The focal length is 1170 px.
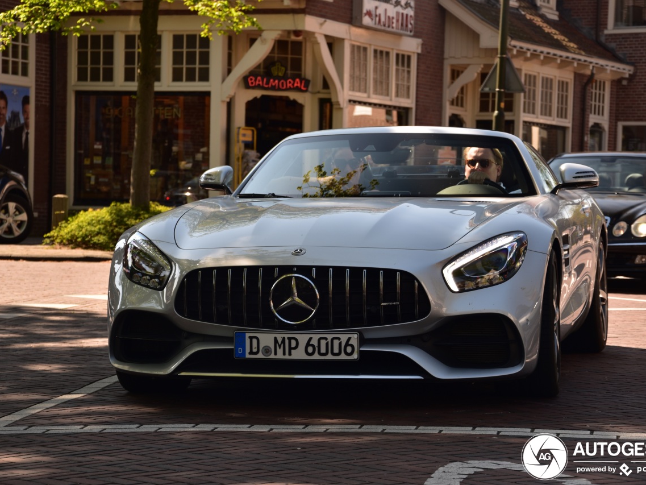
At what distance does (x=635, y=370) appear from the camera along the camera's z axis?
7.21 meters

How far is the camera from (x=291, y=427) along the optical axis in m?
5.18

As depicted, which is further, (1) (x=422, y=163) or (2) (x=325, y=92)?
(2) (x=325, y=92)

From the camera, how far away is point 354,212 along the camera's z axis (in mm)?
5874

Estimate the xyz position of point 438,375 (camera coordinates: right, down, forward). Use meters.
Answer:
(0.52, 0.60, 5.28)

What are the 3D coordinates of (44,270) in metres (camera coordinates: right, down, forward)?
(-3.58, 0.36, 15.07)

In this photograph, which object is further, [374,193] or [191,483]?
[374,193]

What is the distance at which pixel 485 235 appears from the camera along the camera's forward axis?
5.51 m

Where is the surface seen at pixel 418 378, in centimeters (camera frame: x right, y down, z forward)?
(43, 61, 528)

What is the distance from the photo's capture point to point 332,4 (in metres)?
22.7

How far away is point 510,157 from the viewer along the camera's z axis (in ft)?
23.1

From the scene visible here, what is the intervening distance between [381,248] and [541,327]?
0.93 metres

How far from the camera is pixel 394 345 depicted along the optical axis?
5286 millimetres

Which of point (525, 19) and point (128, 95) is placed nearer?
point (128, 95)

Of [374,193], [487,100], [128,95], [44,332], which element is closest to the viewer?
[374,193]

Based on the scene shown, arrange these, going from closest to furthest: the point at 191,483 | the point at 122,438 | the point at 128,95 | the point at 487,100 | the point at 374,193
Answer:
the point at 191,483
the point at 122,438
the point at 374,193
the point at 128,95
the point at 487,100

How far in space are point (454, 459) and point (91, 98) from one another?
20.2m

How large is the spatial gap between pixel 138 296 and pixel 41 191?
18.7 meters

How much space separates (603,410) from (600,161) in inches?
359

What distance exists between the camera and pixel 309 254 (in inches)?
212

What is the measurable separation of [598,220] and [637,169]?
6.47 meters

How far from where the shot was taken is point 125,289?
5.68 meters

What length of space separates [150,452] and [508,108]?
25496 millimetres
